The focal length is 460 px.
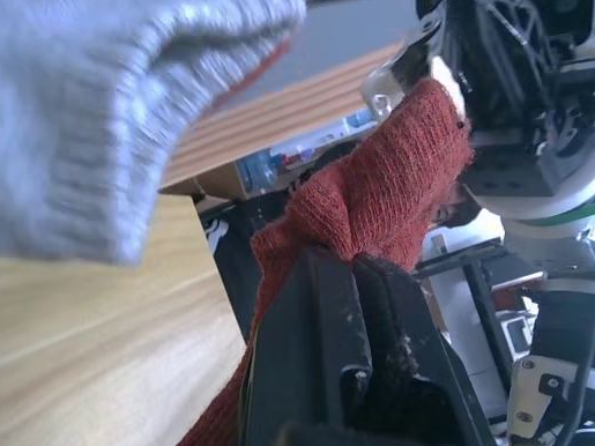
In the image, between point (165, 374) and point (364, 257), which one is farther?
point (165, 374)

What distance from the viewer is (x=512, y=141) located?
0.159 meters

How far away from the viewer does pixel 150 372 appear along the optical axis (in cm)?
34.2

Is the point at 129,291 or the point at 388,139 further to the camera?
the point at 129,291

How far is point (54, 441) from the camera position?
25.2 cm

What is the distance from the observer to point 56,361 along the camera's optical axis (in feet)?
0.924

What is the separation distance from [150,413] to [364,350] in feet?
1.002

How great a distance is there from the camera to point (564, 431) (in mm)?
224

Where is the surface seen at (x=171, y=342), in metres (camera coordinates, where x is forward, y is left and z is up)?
(0.381, 0.106, -0.101)

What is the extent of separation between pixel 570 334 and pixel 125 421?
27.9cm

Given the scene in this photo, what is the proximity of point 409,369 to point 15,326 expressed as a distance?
11.27 inches

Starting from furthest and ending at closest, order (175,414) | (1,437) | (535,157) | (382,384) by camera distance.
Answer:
(175,414)
(1,437)
(535,157)
(382,384)

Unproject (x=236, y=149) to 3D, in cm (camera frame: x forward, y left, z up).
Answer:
(50.6, 6.7, 8.1)

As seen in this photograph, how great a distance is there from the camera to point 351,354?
0.062 metres

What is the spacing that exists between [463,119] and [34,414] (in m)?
0.271

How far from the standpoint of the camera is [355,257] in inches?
3.65

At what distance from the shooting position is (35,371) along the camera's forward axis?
0.267 metres

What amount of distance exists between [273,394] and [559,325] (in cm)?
24.2

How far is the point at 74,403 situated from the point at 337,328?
27.2cm

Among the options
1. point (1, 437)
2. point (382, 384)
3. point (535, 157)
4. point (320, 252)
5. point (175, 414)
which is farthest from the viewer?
point (175, 414)

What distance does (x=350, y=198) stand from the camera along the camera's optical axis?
0.316 ft

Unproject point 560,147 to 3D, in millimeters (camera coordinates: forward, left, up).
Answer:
(174, -103, 29)

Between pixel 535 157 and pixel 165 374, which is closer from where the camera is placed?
pixel 535 157
